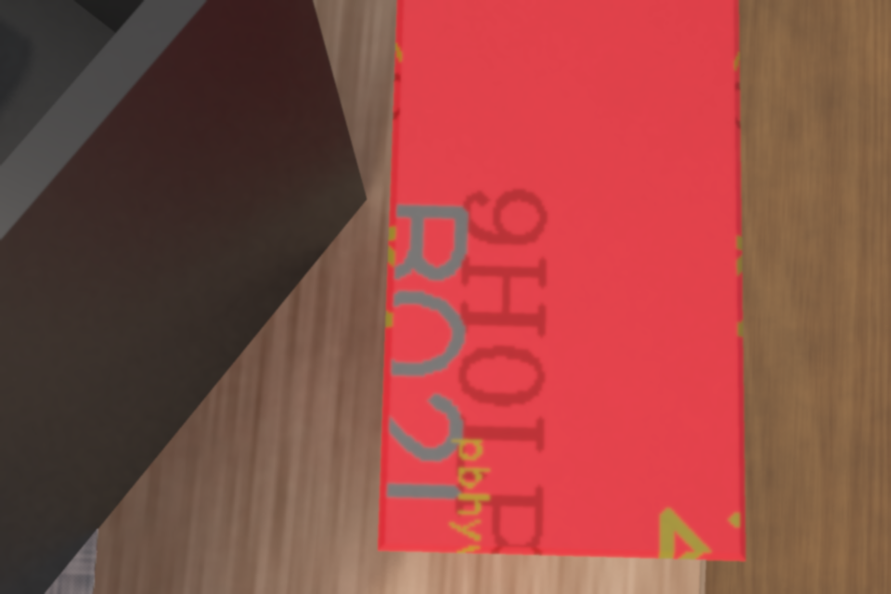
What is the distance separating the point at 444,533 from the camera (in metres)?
0.125

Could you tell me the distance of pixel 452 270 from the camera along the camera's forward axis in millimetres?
129

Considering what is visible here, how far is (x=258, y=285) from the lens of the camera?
0.292m

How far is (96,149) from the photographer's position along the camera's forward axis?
164 millimetres

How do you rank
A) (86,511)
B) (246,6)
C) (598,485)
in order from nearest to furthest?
(598,485)
(246,6)
(86,511)

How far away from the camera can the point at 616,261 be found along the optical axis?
5.09 inches

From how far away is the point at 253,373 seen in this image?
325 mm

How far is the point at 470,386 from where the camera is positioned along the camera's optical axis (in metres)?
0.127

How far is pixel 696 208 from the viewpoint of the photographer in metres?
0.130

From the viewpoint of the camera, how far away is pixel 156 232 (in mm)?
206

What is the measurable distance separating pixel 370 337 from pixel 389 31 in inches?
3.49

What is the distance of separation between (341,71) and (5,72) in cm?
9.5

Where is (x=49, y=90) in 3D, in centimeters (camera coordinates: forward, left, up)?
(33.4, 11.2, 5.8)

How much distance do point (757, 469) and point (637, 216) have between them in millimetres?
896

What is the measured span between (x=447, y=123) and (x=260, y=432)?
0.205m

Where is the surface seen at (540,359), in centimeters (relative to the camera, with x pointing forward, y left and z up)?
(12.7, -1.0, -0.7)

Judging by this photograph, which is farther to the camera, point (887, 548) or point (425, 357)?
point (887, 548)

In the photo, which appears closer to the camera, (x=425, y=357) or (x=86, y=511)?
(x=425, y=357)

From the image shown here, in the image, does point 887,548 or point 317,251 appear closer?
point 317,251

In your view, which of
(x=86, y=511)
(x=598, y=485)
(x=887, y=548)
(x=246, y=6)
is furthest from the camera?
(x=887, y=548)

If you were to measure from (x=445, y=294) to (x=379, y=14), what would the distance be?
8.98 inches

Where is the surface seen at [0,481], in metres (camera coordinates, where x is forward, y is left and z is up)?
(0.222, 0.084, -0.035)

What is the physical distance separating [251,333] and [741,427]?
0.690 feet
